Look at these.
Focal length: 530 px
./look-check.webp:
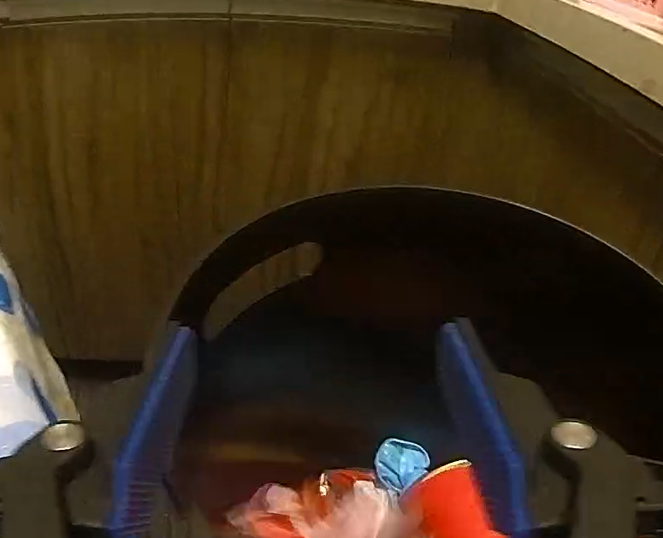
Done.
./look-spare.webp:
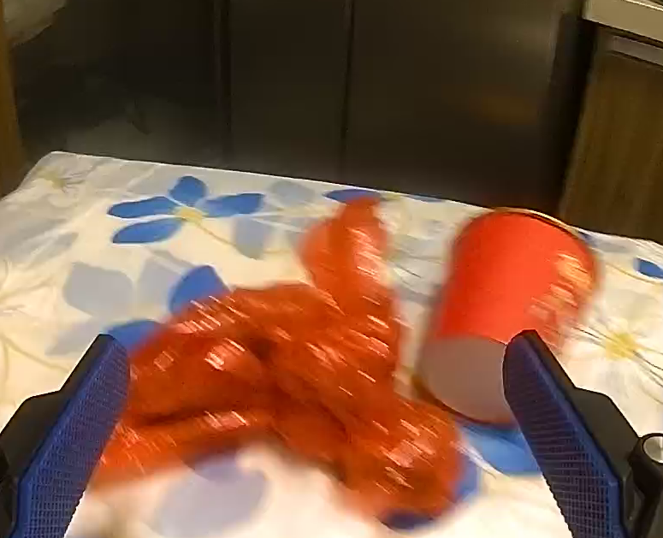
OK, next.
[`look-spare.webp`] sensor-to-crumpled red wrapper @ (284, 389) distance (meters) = 0.178
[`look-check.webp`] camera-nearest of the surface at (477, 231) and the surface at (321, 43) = surface at (477, 231)
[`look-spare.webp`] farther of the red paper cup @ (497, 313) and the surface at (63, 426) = red paper cup @ (497, 313)
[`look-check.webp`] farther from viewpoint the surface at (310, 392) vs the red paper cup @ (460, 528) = surface at (310, 392)
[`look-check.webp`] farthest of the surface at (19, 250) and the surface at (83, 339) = surface at (83, 339)
